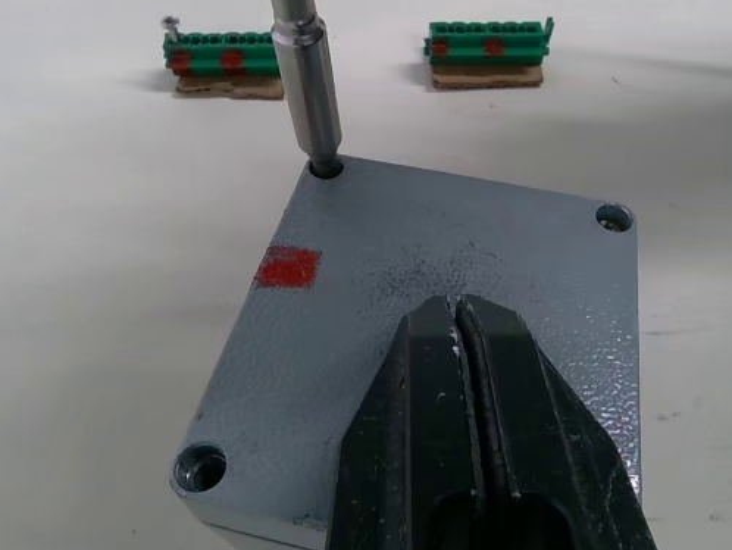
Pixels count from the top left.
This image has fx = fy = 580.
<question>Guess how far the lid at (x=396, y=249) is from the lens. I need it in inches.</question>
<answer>roughly 4.4 in</answer>
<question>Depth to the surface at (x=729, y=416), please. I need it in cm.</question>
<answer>roughly 14.0 cm</answer>
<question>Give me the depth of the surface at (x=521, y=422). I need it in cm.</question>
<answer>roughly 6.3 cm</answer>
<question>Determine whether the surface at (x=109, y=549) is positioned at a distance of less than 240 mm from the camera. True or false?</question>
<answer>true</answer>
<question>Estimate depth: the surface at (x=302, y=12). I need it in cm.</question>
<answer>roughly 9.3 cm</answer>
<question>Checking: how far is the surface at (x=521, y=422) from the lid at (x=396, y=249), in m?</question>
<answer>roughly 0.054 m</answer>
